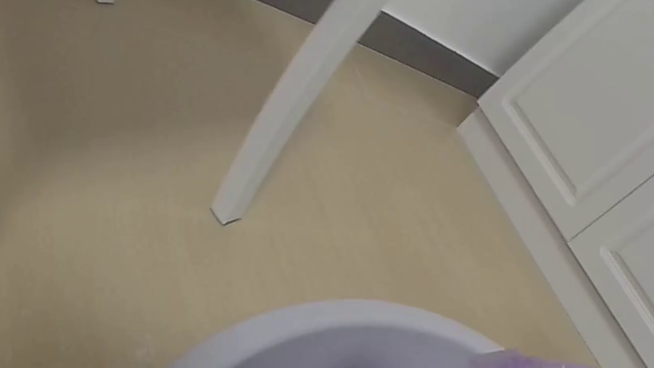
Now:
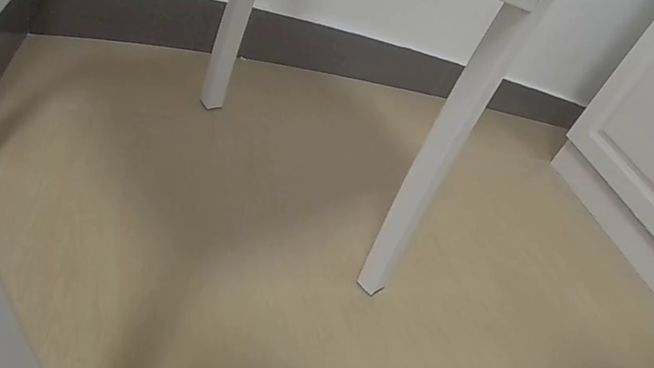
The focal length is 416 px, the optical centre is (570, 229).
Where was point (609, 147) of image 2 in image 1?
[518, 119]
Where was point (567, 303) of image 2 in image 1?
[447, 269]
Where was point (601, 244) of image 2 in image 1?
[494, 217]
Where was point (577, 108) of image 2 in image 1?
[491, 77]
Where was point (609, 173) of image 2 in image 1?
[513, 145]
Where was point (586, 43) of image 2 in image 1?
[513, 14]
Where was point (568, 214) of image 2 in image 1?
[464, 182]
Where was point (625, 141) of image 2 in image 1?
[534, 114]
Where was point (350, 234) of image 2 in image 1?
[214, 156]
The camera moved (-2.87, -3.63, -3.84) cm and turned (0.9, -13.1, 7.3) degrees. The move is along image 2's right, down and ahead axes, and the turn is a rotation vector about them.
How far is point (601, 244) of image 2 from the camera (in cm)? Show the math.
Same point in image 1: (494, 217)
Lens distortion: small
With the camera's turn undone = (494, 217) rotated by (-0.9, 13.1, -7.3) degrees = (589, 227)
Shift in y = 227 - 244 = -17 px
Pixels from centre = 227 - 229 = -2 px
Depth = (focal length × move down - pixels from centre × move ahead) / shift = (416 × (-3.63) - (-2) × (-3.84)) / (-17) = (-1510.08 - 7.68) / (-17) = -1517.76 / (-17) = 89.3 cm
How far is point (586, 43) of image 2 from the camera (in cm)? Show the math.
Same point in image 1: (513, 14)
Lens distortion: too large to triangulate
Depth ≈ 107.7 cm
